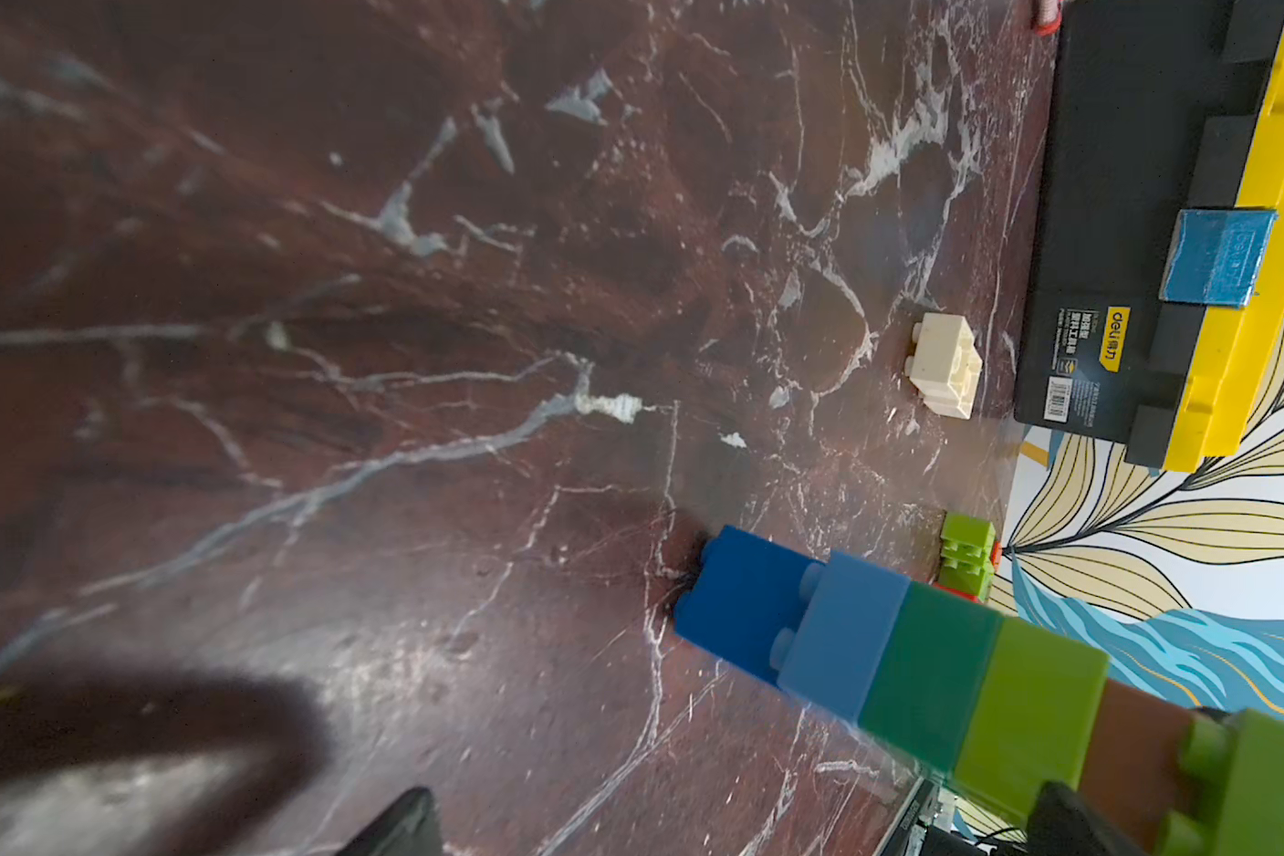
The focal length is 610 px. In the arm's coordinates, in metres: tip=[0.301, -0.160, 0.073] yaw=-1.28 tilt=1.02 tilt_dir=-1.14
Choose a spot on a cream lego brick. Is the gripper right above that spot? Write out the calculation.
Cream lego brick: at (945, 363)
Spot straight below the gripper: (493, 677)
Gap right in the image ≈ 0.237 m
Gap up in the image ≈ 0.022 m
Image right, in the arm's axes = (cos(yaw), sin(yaw)) = (cos(-1.28), sin(-1.28)) = (0.287, -0.958)
Image up, in the arm's axes = (-sin(yaw), cos(yaw)) = (0.958, 0.287)
Move = gap right × image right + gap up × image up = 0.237 × (0.287, -0.958) + 0.022 × (0.958, 0.287) = (0.089, -0.221) m
Goal = tip + move = (0.301, -0.160) + (0.089, -0.221) = (0.390, -0.381) m
Length of the move = √(0.089² + (-0.221)²) = 0.238 m
Lined up (within 0.02 m)? 0.238 ≥ 0.02, so no
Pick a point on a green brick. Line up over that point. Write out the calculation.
Green brick: at (921, 702)
Spot straight below the gripper: (493, 677)
Gap right in the image ≈ 0.041 m
Gap up in the image ≈ -0.002 m
Image right, in the arm's axes = (cos(yaw), sin(yaw)) = (cos(-1.28), sin(-1.28)) = (0.287, -0.958)
Image up, in the arm's axes = (-sin(yaw), cos(yaw)) = (0.958, 0.287)
Move = gap right × image right + gap up × image up = 0.041 × (0.287, -0.958) + (-0.002) × (0.958, 0.287) = (0.010, -0.040) m
Goal = tip + move = (0.301, -0.160) + (0.010, -0.040) = (0.311, -0.200) m
Length of the move = √(0.010² + (-0.040)²) = 0.041 m
Lined up before the move (within 0.02 m)? 0.041 ≥ 0.02, so no
